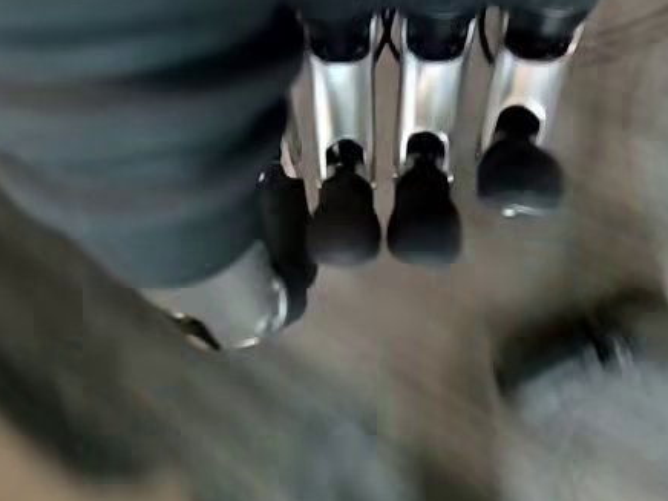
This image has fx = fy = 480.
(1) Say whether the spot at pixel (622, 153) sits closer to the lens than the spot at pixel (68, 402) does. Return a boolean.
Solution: True
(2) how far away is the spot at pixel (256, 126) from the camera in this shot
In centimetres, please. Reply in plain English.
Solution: From where the picture was taken, the spot at pixel (256, 126) is about 7.6 cm away.
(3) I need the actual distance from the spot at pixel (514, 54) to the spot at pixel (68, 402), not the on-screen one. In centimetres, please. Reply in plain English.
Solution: The segment joining the spot at pixel (514, 54) and the spot at pixel (68, 402) has a length of 96.8 cm.
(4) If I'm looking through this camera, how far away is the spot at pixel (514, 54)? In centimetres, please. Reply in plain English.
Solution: The image puts the spot at pixel (514, 54) at a depth of 12.0 cm.
